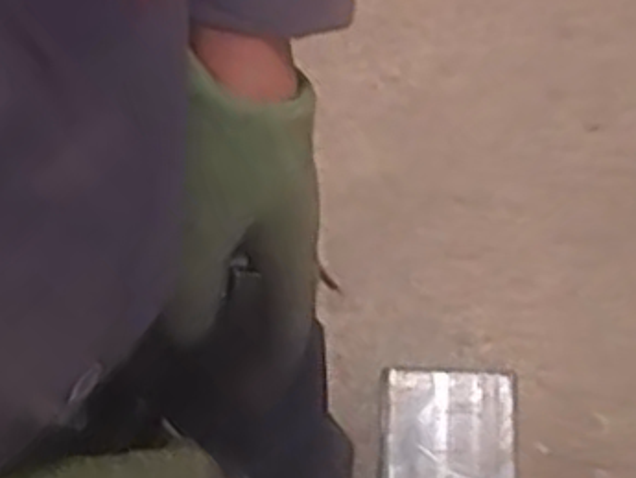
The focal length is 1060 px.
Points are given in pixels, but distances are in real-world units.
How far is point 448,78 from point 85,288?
133.3cm

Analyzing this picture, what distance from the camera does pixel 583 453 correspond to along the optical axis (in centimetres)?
145.6

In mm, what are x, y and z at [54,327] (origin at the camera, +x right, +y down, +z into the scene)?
(-88, 29, 349)

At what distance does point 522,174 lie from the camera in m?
1.58

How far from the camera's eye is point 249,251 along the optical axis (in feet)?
1.58

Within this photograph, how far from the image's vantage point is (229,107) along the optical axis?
439mm

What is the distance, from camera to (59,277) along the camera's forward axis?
34.0cm

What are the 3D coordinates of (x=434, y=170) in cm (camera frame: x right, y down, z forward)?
(17.0, -9.8, 158.9)

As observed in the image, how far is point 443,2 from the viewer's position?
1.66 meters

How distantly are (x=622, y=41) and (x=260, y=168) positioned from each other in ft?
4.26

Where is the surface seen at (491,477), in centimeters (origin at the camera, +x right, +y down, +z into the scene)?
(10.2, 14.0, 61.6)

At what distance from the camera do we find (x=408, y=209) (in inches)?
61.62

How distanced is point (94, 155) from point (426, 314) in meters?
1.20

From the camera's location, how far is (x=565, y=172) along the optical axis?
158.3 cm

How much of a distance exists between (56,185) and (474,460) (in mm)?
376

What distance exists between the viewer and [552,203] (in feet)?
5.16
